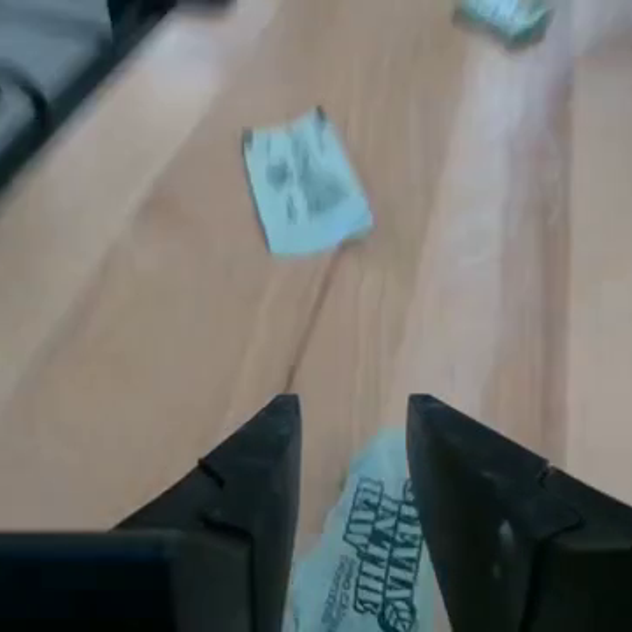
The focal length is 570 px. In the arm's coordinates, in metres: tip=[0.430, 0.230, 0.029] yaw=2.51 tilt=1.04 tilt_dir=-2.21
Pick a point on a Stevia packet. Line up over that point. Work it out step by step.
Stevia packet: at (359, 545)
Where the gripper would land: (339, 479)
Offset right in the picture ≈ 0.004 m
Offset up in the picture ≈ -0.014 m
Picture right, in the arm's axes = (cos(yaw), sin(yaw)) = (cos(2.51), sin(2.51)) = (-0.807, 0.590)
Picture up, in the arm's axes = (-sin(yaw), cos(yaw)) = (-0.590, -0.807)
Move = offset right * picture right + offset up * picture up = 0.004 * (-0.807, 0.590) + (-0.014) * (-0.590, -0.807) = (0.005, 0.014) m
New position = tip + move = (0.430, 0.230) + (0.005, 0.014) = (0.435, 0.244) m
Length of the move = sqrt(0.005^2 + 0.014^2) = 0.015 m
Already lined up (within 0.02 m)? 0.015 < 0.02, so yes
